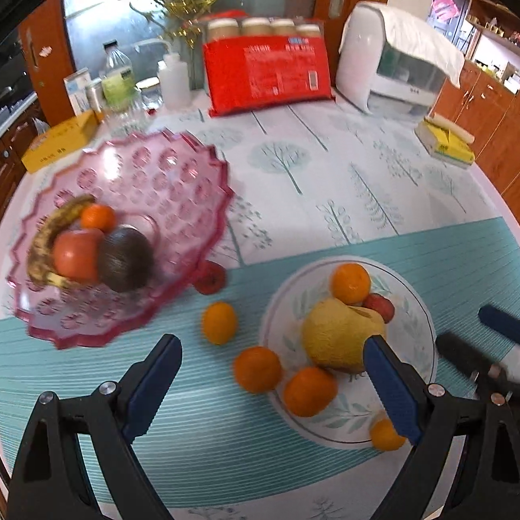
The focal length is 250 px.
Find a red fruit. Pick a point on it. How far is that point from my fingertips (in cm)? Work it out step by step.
Where the fingertips would meet: at (269, 335), depth ≈ 13.1 cm
Red fruit: at (211, 277), depth ≈ 22.1 cm
Forward = object depth - fingertip depth = 22.1 - 13.1 = 9.0 cm
Right of the fingertips ≈ -5.3 cm
Down from the fingertips ≈ -2.9 cm
Total distance = √(forward² + right² + down²) = √(9.0² + (-5.3)² + (-2.9)²) = 10.8 cm
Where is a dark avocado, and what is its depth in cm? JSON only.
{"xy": [124, 260], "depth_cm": 18.4}
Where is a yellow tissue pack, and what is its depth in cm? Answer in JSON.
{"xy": [447, 144], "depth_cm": 37.9}
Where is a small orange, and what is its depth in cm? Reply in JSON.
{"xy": [98, 217], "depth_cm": 22.6}
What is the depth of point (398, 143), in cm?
42.0
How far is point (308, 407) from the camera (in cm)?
16.8
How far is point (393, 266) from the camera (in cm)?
27.4
